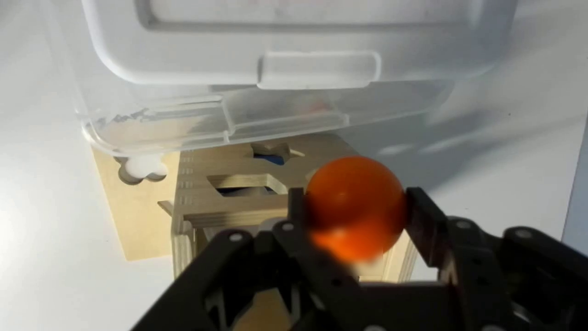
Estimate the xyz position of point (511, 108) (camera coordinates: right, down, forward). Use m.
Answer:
(0.195, -0.053, 0.305)

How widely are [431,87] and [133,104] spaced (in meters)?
0.19

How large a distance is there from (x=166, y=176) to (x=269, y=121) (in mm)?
130

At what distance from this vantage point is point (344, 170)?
0.15 metres

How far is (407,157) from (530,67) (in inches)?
5.08

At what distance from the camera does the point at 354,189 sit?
14.9 centimetres

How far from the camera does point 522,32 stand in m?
0.28

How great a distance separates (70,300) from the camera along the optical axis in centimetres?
29.5

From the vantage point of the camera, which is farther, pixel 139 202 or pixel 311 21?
pixel 139 202

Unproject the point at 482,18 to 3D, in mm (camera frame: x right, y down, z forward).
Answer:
(86, -69, 157)

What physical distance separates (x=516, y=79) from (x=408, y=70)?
0.20 metres

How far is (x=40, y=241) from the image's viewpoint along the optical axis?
26.8cm

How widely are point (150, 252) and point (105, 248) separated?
0.04 meters

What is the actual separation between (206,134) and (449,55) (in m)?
0.12

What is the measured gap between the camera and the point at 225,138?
0.17m

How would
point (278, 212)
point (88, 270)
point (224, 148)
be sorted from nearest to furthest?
point (278, 212), point (224, 148), point (88, 270)

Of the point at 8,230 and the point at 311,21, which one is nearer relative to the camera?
the point at 311,21

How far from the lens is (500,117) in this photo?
30.6 cm

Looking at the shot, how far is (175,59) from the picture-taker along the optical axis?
5.55 inches

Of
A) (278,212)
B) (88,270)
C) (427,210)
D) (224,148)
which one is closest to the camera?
(427,210)

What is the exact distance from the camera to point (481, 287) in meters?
0.09

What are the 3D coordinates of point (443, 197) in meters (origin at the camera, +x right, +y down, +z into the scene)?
(0.144, 0.030, 0.331)
